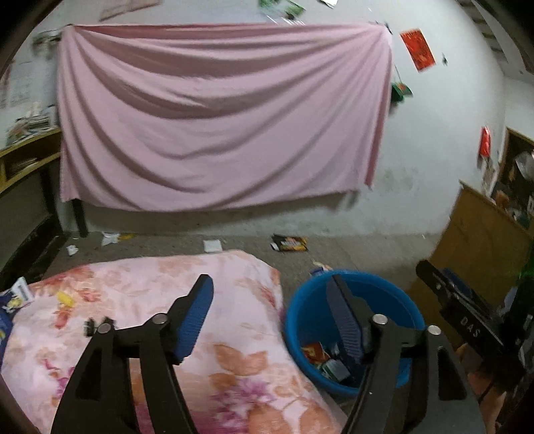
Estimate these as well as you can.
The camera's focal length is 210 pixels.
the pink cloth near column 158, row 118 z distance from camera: 75.4 cm.
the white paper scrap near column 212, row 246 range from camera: 111.0 cm.
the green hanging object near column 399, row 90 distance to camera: 80.9 cm.
